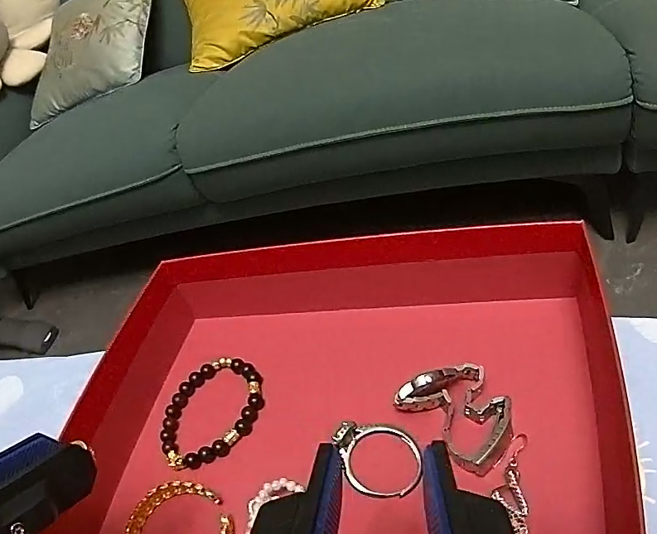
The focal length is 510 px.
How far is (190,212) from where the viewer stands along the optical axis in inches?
35.65

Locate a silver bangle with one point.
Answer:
[380,463]

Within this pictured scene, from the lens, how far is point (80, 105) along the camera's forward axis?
1.132 m

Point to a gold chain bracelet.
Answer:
(145, 512)

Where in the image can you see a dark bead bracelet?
(181,401)

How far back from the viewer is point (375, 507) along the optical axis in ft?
0.633

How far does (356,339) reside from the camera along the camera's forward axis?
0.271m

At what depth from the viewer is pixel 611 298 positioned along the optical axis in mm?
723

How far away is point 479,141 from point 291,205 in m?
0.331

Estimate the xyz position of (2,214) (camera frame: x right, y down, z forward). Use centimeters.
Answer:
(-72.3, -13.4, 96.3)

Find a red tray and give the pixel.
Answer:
[602,372]

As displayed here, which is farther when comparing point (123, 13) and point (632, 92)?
point (123, 13)

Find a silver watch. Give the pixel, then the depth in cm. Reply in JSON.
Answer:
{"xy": [463, 401], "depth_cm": 21.9}

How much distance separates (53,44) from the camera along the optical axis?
118.6cm

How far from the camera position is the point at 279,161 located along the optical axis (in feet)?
2.497

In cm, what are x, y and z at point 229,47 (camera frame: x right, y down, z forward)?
(-21.3, -46.4, 99.5)

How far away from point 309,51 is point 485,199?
0.462 meters

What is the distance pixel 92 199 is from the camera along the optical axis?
34.46 inches

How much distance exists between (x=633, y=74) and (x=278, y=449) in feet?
2.221

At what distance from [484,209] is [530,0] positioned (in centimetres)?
43.0

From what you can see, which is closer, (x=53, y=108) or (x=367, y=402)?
(x=367, y=402)

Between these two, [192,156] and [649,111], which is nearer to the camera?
[649,111]
